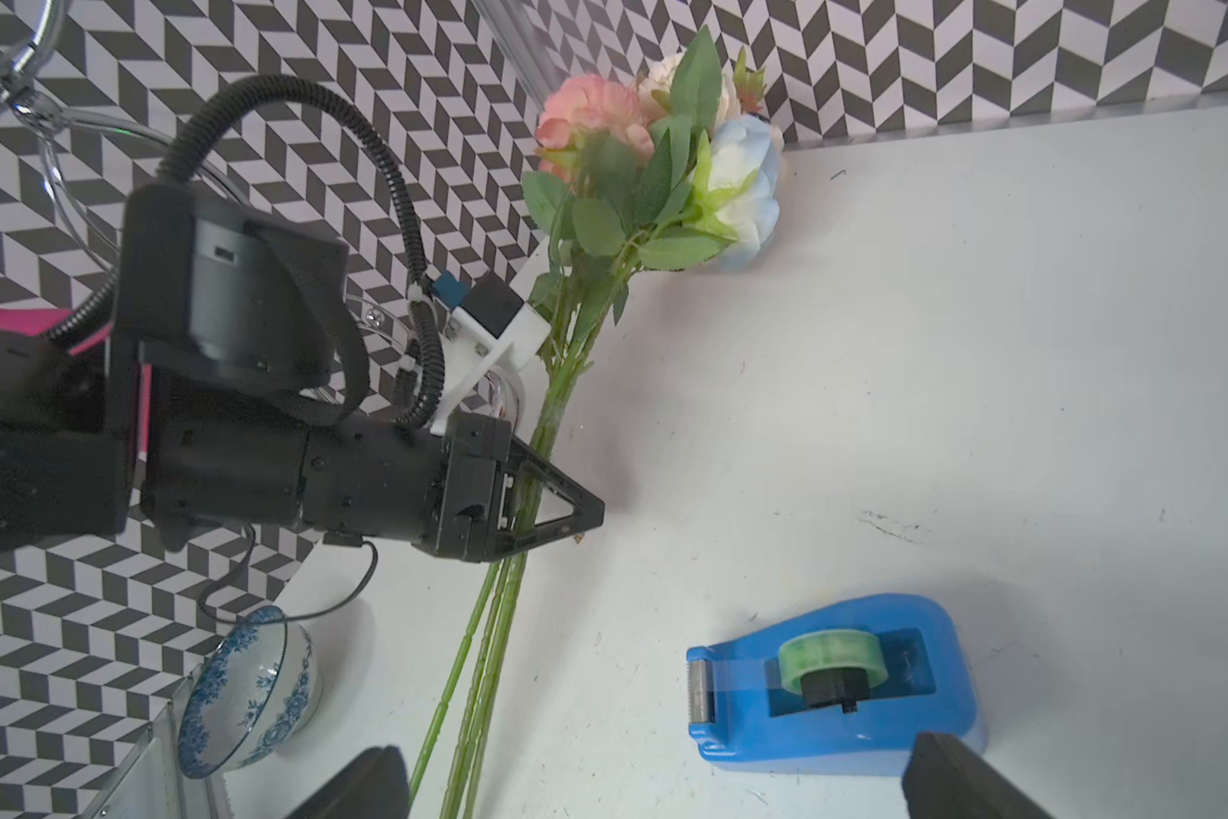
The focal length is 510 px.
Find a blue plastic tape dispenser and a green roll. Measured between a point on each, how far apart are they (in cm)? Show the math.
Blue plastic tape dispenser: pixel (817, 696), depth: about 20.1 cm
Green roll: pixel (843, 648), depth: about 20.1 cm
Difference across the image: about 2.0 cm
Depth difference = 20.1 - 20.1 = 0.0 cm
Total distance = sqrt(difference across the image^2 + depth difference^2) = sqrt(2.0^2 + 0.0^2) = 2.0 cm
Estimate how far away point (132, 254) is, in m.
0.164
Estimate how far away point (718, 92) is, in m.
0.348
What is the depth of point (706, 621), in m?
0.277
